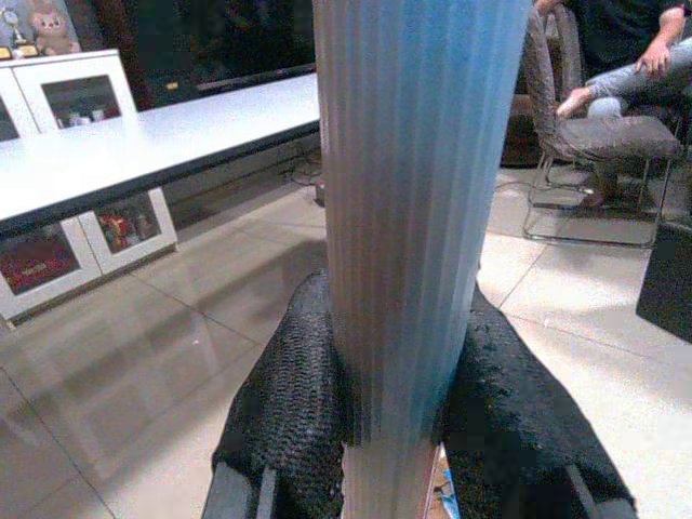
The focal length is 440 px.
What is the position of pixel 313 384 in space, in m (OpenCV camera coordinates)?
(-0.005, 0.018, 0.064)

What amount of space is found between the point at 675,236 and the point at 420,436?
1.351 metres

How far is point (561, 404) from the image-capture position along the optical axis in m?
0.061

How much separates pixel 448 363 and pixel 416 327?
11 millimetres

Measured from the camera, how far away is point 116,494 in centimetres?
96.3

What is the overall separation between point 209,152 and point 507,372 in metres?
0.809

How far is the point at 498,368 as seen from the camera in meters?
0.065

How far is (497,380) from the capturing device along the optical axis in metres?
0.063

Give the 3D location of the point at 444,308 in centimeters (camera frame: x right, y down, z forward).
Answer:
(1.3, 0.7, 6.1)

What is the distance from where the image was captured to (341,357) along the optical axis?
0.234 feet

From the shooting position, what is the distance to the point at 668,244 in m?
1.152

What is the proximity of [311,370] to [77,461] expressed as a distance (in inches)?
49.32

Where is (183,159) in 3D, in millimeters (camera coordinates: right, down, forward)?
(-286, -171, 767)

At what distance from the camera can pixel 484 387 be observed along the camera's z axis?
6.4 centimetres

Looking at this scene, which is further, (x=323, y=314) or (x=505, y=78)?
(x=323, y=314)

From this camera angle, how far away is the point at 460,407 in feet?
0.226

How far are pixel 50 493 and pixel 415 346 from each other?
1250mm

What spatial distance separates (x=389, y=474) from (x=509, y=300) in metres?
1.415

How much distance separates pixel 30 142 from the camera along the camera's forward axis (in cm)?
102.9
